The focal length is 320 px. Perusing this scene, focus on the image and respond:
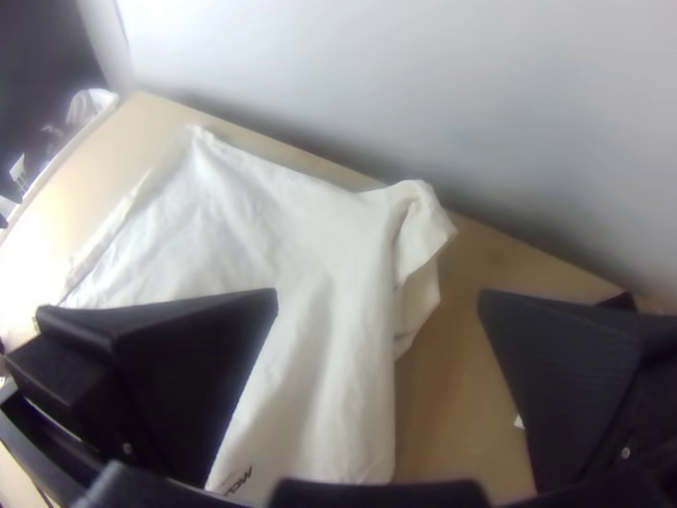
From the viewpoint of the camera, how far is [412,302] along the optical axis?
0.351 m

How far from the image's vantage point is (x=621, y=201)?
1.122 ft

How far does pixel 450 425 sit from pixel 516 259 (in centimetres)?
22.7

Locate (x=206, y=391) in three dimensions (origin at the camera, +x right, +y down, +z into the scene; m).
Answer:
(-0.034, 0.036, 0.072)

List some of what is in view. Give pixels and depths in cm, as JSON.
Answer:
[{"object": "shirt", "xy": [324, 272], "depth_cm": 36.0}]

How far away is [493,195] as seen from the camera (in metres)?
0.486

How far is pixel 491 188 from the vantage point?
478mm

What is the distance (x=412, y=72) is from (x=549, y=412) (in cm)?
45.1

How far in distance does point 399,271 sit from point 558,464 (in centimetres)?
26.0

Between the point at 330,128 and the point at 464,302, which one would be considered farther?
the point at 330,128

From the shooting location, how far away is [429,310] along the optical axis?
340mm

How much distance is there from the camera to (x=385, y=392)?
27.4 centimetres

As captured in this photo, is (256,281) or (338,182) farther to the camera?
(338,182)

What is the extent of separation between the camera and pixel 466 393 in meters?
0.304

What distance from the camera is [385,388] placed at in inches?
10.78

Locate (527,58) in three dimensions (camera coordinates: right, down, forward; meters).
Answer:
(0.223, -0.231, 0.285)

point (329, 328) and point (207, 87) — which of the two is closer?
point (329, 328)

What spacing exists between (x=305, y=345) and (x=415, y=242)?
5.93 inches
